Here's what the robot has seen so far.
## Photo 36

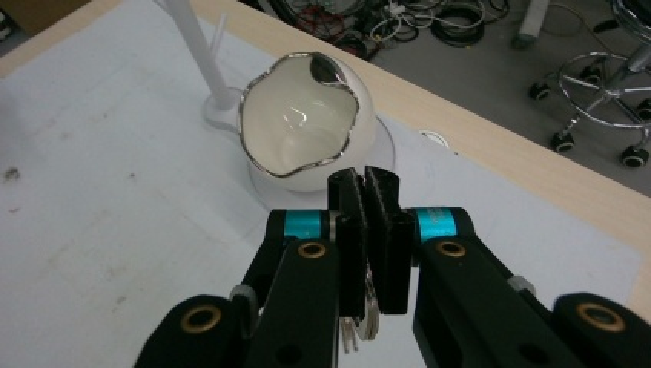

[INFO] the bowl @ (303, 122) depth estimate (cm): 38.4
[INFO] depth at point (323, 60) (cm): 29.5
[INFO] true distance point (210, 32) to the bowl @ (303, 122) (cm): 25.4
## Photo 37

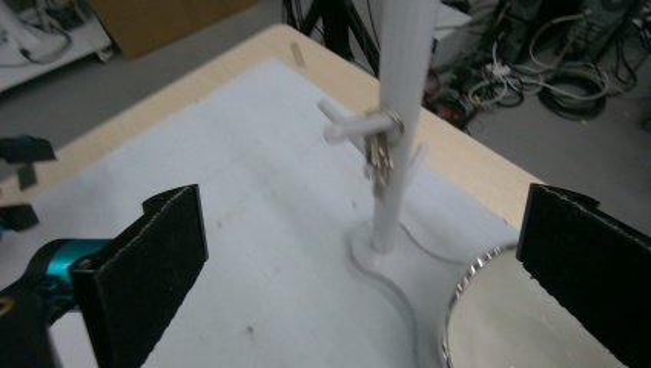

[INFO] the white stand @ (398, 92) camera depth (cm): 14.3
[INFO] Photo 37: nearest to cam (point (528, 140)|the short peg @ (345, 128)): short peg @ (345, 128)
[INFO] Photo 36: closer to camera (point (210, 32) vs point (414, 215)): point (414, 215)
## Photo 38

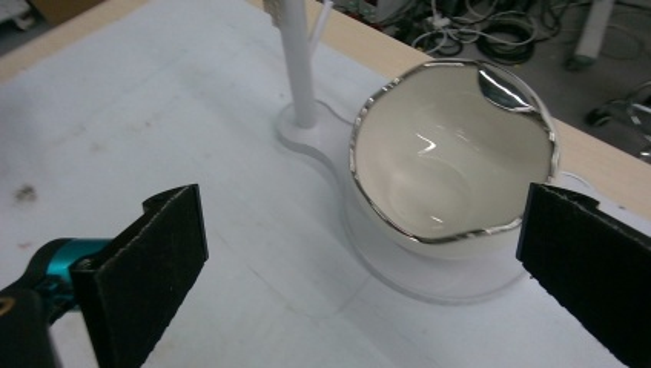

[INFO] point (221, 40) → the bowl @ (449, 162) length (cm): 31.2
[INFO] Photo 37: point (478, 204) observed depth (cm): 33.6
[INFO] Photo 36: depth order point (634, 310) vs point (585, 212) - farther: point (585, 212)
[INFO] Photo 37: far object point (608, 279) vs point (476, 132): point (476, 132)
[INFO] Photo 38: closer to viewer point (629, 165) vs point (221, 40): point (629, 165)
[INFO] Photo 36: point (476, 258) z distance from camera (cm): 6.7
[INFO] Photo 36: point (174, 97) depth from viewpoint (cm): 45.2
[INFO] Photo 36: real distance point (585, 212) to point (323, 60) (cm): 33.1
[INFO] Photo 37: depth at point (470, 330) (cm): 25.5
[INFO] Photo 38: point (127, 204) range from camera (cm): 30.5
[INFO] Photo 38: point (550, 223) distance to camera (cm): 8.2
